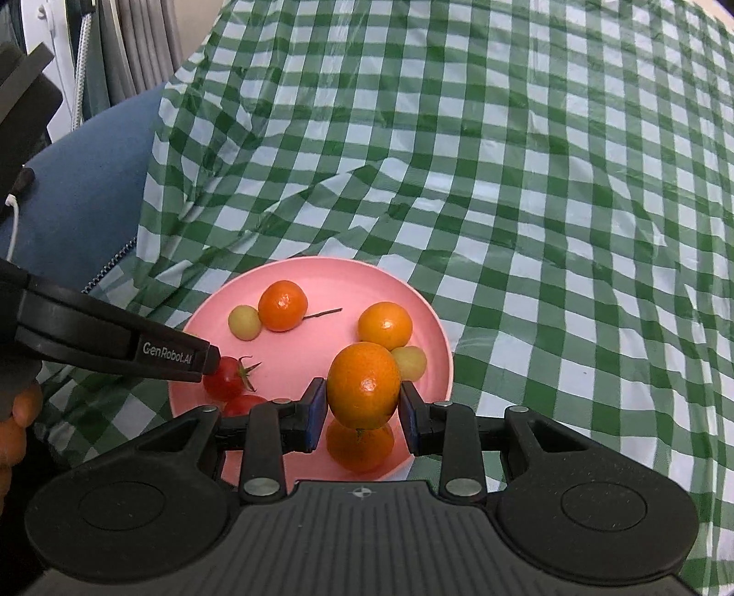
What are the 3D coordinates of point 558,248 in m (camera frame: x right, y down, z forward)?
(0.215, -0.065, 0.333)

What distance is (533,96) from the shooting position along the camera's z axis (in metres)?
0.365

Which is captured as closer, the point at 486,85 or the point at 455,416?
the point at 455,416

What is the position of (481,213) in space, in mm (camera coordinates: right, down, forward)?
(139, -110, 379)

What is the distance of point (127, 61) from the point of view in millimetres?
502

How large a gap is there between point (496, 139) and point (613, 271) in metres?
0.225

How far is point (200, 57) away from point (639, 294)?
669 mm

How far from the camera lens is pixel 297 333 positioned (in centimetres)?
26.7

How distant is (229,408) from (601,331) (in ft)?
1.039

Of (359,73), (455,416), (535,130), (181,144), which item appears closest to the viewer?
(455,416)

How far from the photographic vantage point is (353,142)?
1.445ft

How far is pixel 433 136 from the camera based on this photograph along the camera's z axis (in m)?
0.421

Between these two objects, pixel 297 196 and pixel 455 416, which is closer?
pixel 455 416

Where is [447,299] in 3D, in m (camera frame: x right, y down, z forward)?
(0.074, -0.006, 0.298)

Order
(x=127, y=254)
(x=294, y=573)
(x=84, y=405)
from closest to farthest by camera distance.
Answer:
1. (x=294, y=573)
2. (x=84, y=405)
3. (x=127, y=254)

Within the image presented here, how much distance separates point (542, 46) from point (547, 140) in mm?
168

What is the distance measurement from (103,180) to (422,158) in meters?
0.392

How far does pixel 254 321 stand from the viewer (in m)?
0.259

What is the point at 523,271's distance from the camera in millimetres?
319

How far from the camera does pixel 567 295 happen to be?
295 millimetres

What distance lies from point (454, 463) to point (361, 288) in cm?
22.8

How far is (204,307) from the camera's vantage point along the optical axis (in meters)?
0.255

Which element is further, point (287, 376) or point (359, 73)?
point (359, 73)
